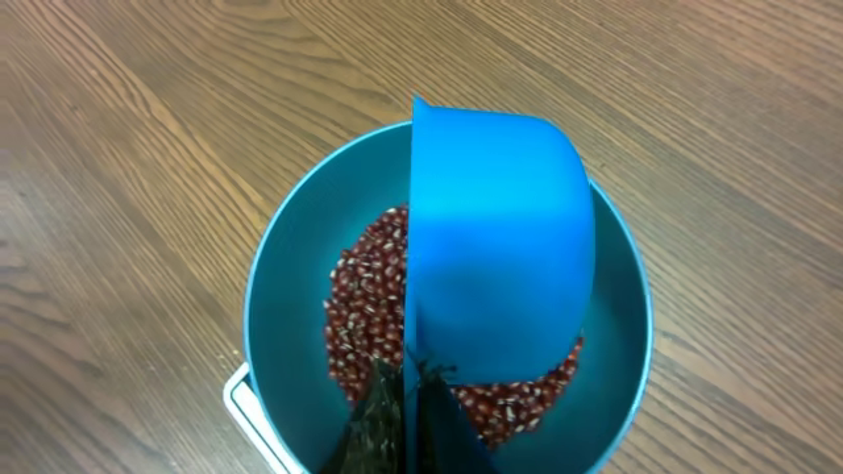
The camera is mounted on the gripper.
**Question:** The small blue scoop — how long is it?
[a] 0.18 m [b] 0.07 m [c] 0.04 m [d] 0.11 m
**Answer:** b

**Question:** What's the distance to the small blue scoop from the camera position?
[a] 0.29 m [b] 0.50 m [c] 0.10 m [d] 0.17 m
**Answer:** c

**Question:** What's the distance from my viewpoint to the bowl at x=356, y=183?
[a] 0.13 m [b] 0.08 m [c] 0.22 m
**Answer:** c

